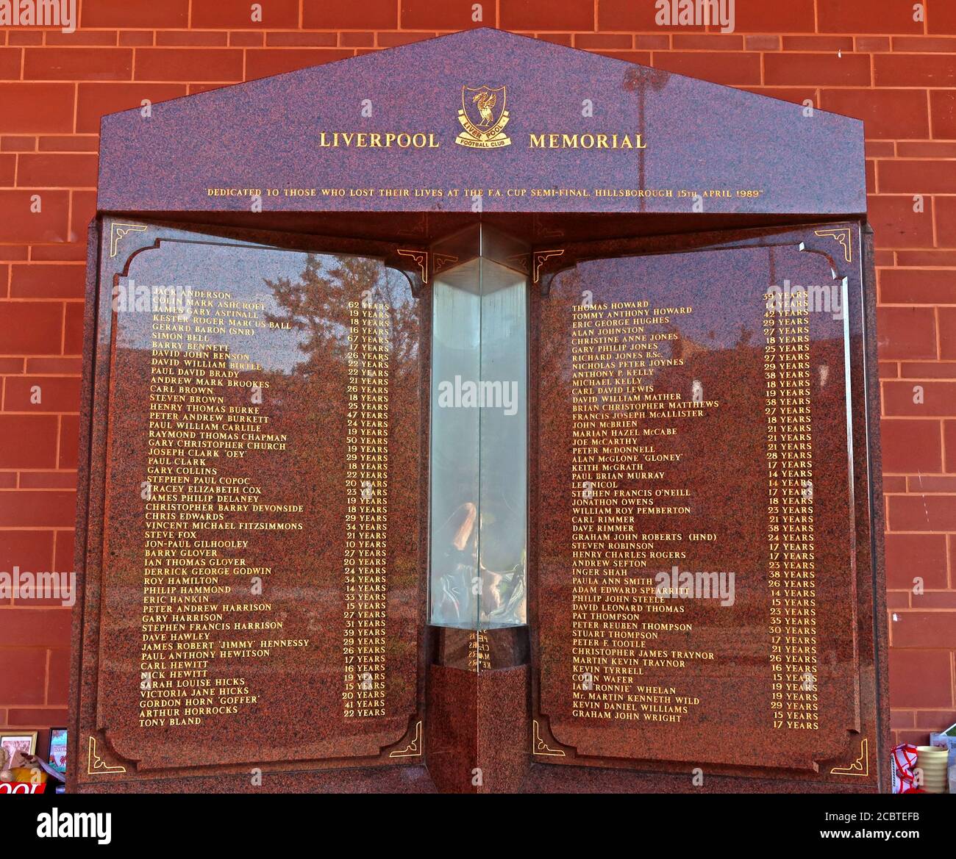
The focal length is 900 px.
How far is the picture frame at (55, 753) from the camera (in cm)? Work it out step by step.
Edge pixels: (61, 727), (59, 771)
Actual size ≈ 19.8 cm
Size in the image = √((61 - 59)² + (771 - 727)²) = 44 px
Depth = focal length · actual size / size in the image = 900 · 19.8 / 44 = 405.0 cm
